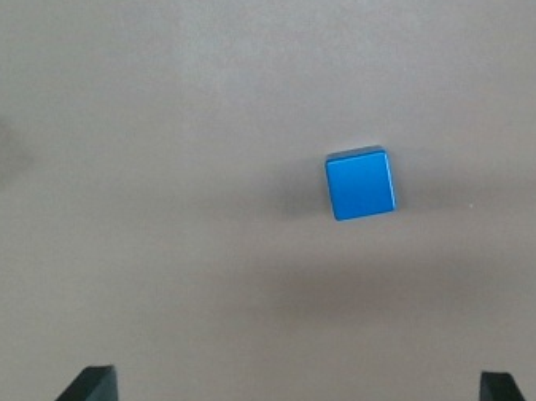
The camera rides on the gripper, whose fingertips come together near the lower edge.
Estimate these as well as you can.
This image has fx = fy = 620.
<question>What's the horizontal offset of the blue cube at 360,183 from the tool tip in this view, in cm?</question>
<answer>2.7 cm to the right</answer>
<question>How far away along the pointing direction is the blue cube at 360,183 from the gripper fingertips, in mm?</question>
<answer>Approximately 329 mm</answer>
